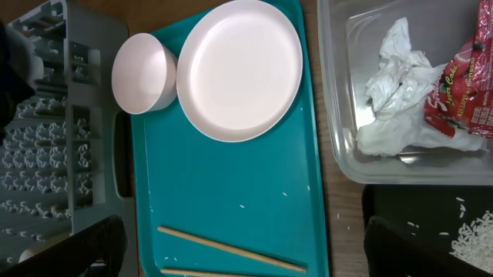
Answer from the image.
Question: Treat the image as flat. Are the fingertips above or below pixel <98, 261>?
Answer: In the image, the fingertips are above pixel <98, 261>.

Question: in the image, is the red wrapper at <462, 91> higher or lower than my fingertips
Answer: In the image, the red wrapper at <462, 91> appears higher than the fingertips.

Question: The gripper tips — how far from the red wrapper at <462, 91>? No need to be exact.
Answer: It's 227mm.

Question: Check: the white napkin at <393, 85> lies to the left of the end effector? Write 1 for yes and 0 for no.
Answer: 0

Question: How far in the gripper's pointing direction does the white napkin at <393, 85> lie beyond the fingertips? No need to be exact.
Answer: The white napkin at <393, 85>: 138mm.

